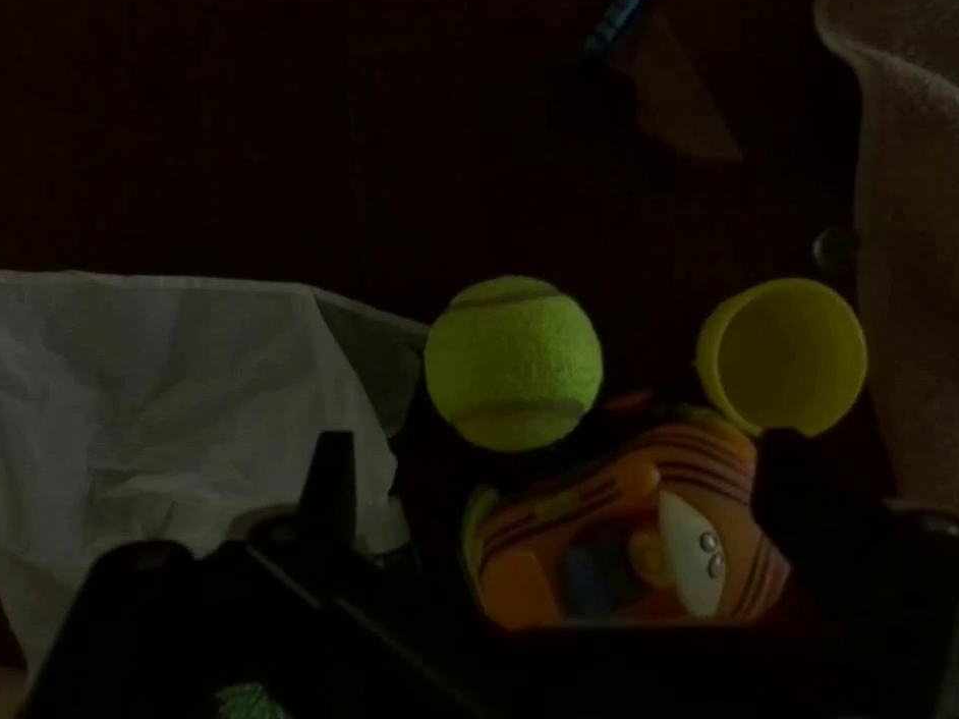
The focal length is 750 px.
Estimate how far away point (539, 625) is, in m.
0.258
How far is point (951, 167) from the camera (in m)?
0.269
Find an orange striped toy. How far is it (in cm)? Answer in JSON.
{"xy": [628, 464], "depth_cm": 26.5}
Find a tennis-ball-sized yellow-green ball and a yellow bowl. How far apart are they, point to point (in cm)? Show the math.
Tennis-ball-sized yellow-green ball: at (513, 363), depth: about 25.1 cm
Yellow bowl: at (785, 357), depth: about 28.9 cm
Gap across the image: about 11.0 cm
Depth gap = 28.9 - 25.1 = 3.8 cm
Distance = sqrt(gap across the image^2 + depth gap^2) = sqrt(11.0^2 + 3.8^2) = 11.6 cm
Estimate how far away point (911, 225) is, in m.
0.288
